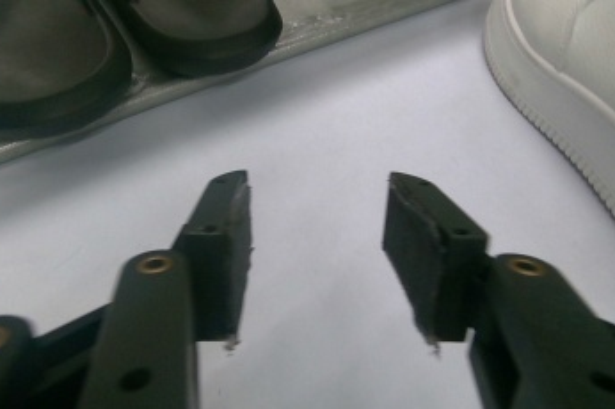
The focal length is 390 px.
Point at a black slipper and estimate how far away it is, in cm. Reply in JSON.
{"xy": [205, 38], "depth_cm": 20.4}
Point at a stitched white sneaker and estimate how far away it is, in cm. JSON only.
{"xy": [576, 52], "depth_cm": 19.7}
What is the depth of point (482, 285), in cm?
7.8
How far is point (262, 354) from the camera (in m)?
0.147
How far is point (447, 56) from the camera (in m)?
0.264
